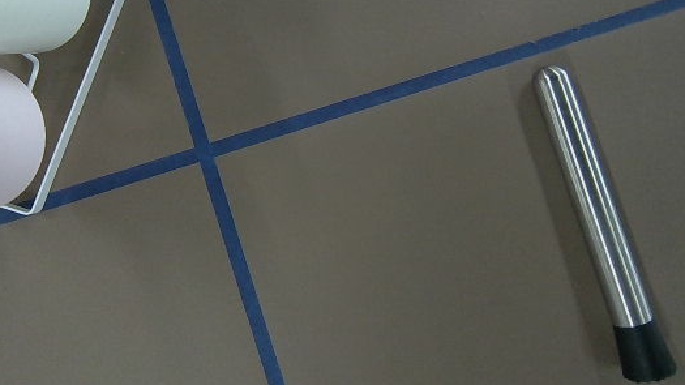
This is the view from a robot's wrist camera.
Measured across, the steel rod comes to 3 centimeters.
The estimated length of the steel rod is 21 centimeters.
